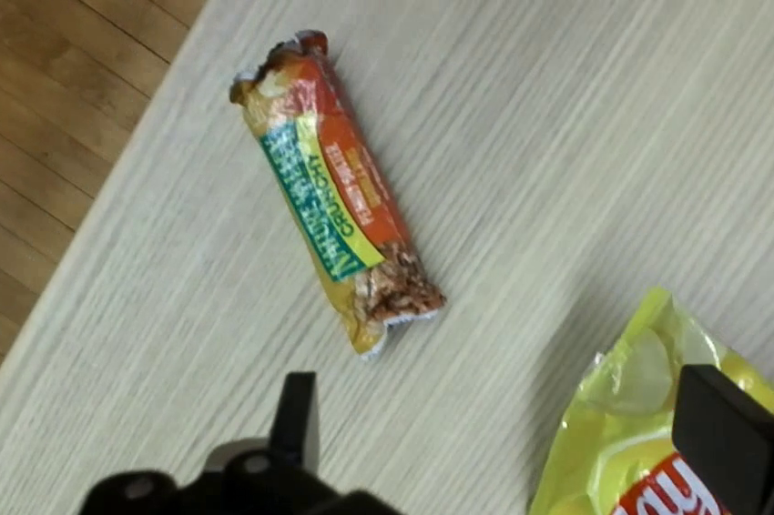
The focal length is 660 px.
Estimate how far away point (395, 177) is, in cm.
29.4
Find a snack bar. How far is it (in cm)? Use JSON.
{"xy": [338, 196], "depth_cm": 26.9}
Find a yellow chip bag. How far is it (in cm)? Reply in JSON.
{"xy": [631, 456], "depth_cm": 25.7}
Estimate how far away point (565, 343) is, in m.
0.302
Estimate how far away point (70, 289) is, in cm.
30.4
